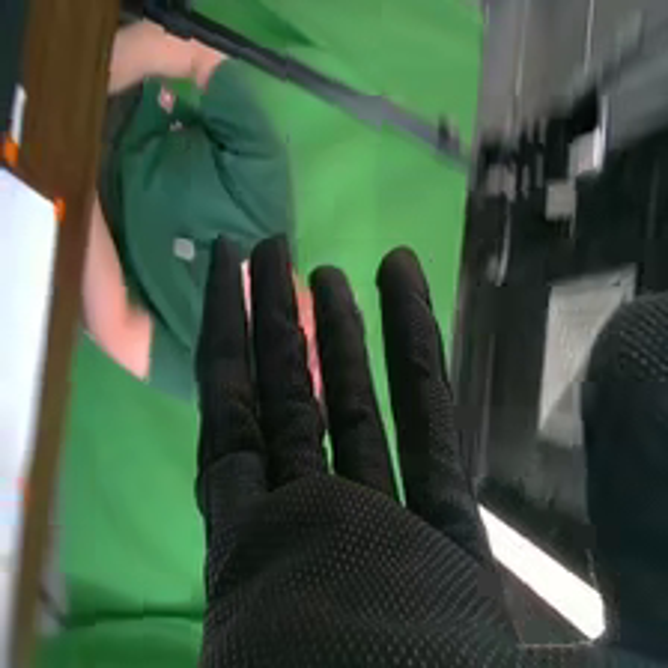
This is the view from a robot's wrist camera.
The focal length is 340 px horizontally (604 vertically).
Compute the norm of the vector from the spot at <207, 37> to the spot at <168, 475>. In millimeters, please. Roughly 1038 mm.
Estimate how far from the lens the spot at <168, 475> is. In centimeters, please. Approximately 123.0 cm.
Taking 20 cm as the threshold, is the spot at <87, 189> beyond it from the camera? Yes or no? Yes
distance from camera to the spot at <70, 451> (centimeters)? Depth: 116.5 cm.
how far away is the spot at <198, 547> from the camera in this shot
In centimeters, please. 124.7 cm or so.
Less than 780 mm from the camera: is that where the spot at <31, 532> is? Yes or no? Yes
